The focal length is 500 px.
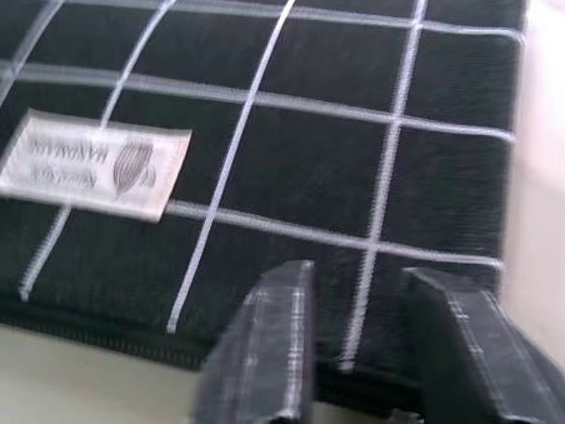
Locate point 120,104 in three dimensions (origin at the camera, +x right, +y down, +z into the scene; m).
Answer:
(-0.042, -0.028, 0.133)

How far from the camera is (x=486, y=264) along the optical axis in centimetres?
10.3

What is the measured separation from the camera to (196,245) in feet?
0.357

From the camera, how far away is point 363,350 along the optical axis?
0.305ft

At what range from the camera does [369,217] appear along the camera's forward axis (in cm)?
10.7

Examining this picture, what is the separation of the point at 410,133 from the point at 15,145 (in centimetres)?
9.9

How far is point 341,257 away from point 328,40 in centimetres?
6.1

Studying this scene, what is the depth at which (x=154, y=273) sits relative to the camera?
107 millimetres

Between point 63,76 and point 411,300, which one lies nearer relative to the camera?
point 411,300

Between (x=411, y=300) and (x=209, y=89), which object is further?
(x=209, y=89)

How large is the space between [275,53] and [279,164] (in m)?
0.034

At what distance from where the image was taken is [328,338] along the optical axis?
9.5 cm

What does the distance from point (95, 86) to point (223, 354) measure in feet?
0.326

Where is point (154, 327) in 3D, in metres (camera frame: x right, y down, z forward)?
(-0.026, 0.023, 0.101)

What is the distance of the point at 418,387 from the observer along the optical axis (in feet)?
0.282

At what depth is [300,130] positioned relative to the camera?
0.119 metres

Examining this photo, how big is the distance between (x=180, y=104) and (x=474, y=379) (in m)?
0.098

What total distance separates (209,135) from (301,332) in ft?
0.226

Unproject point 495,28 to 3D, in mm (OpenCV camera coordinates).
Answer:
(55, -48, 124)

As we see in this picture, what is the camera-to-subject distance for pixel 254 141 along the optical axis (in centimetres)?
12.0
